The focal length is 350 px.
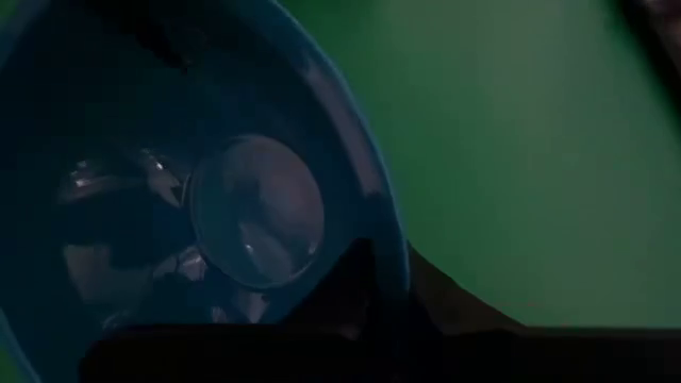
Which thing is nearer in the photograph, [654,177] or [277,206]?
[277,206]

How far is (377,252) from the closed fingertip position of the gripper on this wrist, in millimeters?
12

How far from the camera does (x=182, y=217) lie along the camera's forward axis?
6.34 inches

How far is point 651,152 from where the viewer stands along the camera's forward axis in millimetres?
302

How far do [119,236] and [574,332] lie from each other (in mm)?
169

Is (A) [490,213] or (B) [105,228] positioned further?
(A) [490,213]

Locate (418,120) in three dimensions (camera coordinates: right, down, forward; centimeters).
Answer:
(6.1, -5.8, 27.5)

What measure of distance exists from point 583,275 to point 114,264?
0.304m

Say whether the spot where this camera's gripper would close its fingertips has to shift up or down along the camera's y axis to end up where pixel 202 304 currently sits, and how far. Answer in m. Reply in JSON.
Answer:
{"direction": "down", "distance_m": 0.033}

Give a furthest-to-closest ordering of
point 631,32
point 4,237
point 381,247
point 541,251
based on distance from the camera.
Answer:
point 631,32
point 541,251
point 4,237
point 381,247

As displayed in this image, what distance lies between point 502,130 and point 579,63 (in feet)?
0.388

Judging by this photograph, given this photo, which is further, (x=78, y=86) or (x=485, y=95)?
(x=485, y=95)

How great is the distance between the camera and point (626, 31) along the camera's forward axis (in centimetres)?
34.2

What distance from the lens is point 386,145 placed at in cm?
26.5

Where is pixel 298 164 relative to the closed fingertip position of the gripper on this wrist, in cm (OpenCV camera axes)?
(-3.0, -3.1, 4.3)

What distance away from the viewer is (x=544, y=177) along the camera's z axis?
27.7 centimetres

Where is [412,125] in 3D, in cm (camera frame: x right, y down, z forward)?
(5.5, -5.4, 27.3)

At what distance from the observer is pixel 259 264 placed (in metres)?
0.160

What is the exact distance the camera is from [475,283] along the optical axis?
0.797 feet

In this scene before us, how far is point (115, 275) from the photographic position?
14.9 centimetres

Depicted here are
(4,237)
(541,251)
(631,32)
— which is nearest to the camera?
(4,237)

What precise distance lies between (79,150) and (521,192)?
0.283 meters

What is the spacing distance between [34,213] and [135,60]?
7.2 cm

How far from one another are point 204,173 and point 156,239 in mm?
37

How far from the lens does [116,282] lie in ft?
0.487

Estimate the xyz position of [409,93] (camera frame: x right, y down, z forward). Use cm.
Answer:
(5.4, -8.2, 28.2)

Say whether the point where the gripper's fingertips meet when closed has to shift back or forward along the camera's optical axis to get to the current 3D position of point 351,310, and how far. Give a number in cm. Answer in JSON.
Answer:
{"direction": "back", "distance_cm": 4.6}
